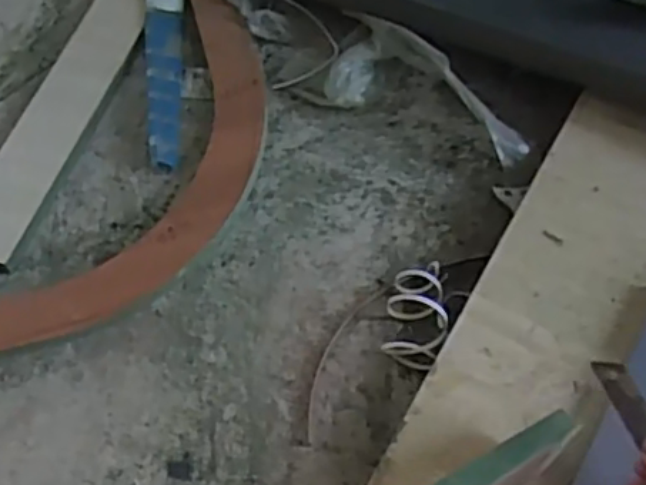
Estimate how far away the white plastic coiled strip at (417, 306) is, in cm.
66.1
